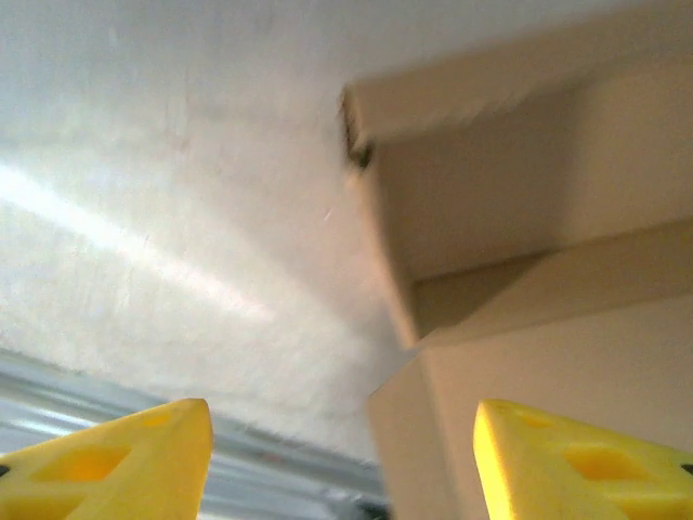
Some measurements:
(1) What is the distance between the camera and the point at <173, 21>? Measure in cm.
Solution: Roughly 18.8 cm.
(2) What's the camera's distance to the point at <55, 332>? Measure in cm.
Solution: Approximately 23.6 cm.
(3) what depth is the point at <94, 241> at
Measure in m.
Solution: Depth: 0.220 m.
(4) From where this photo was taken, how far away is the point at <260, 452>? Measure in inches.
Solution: Roughly 13.1 in from the viewpoint.
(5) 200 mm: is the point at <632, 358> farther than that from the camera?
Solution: Yep.
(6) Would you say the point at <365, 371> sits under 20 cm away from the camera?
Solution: Nope.
